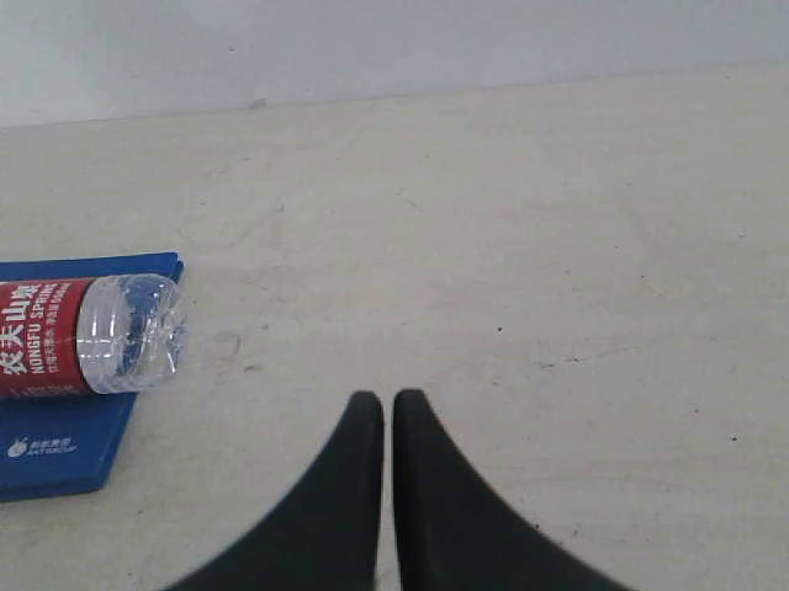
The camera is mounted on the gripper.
jaw alignment to the binder at pixel <54, 448>: 17.2 centimetres left, 12.6 centimetres down.
fingertip plane to the binder at pixel <54, 448>: 16.5 centimetres.
